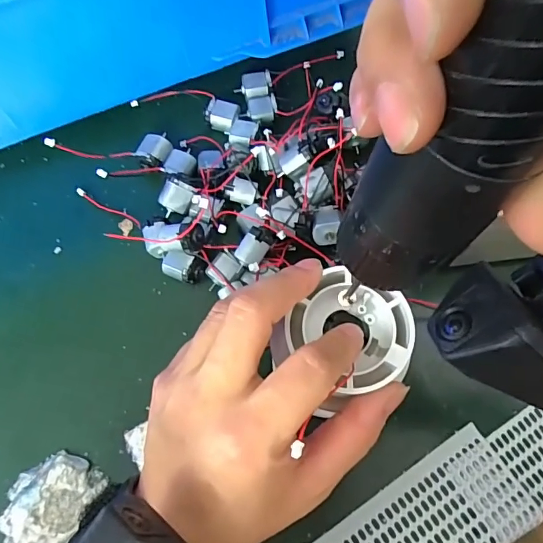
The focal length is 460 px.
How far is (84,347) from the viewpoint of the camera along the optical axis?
0.912 ft

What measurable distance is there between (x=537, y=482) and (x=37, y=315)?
300 millimetres

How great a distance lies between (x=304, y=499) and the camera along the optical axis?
0.178 meters

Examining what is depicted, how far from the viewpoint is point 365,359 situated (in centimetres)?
19.7

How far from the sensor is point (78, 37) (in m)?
0.262

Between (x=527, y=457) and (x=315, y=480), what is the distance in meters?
0.144

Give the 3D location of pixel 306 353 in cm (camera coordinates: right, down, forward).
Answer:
(1.2, 2.9, 16.3)

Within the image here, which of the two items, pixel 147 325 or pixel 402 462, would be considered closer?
pixel 402 462

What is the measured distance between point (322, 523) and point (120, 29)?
0.293m

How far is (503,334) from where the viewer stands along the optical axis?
129 millimetres

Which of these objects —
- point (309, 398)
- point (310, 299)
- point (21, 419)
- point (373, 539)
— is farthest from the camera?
point (21, 419)

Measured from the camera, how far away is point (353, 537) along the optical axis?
0.787 ft

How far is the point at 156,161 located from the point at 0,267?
11.9 centimetres

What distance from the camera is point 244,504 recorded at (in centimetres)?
16.2

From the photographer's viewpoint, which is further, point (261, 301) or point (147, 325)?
point (147, 325)

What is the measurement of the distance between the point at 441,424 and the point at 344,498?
0.223ft

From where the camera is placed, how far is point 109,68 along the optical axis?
28.5 centimetres

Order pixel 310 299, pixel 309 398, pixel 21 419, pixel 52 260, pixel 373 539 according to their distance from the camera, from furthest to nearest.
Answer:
pixel 52 260 → pixel 21 419 → pixel 373 539 → pixel 310 299 → pixel 309 398

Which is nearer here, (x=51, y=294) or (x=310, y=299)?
(x=310, y=299)

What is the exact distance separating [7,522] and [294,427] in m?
0.190

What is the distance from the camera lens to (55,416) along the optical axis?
0.266 m

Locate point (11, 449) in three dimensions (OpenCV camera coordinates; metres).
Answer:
(-0.146, 0.100, 0.259)

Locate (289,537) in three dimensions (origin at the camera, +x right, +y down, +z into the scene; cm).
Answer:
(0.9, 13.9, 24.1)
